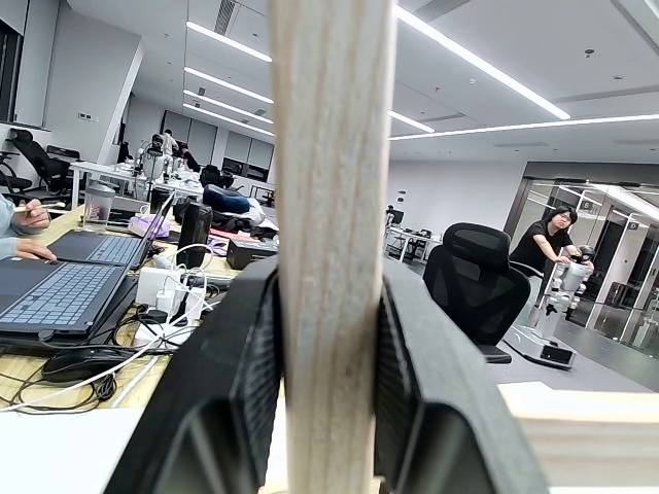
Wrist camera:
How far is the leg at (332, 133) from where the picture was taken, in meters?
I'd say 0.064 m.

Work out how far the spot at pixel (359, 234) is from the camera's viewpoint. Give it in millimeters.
That's 66 mm.

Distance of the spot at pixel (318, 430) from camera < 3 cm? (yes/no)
no

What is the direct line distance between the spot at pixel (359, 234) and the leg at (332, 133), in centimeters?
~2.1 cm

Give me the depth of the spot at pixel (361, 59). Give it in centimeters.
6.1 cm or so.

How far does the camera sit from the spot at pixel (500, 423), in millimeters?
It's 49 mm away.

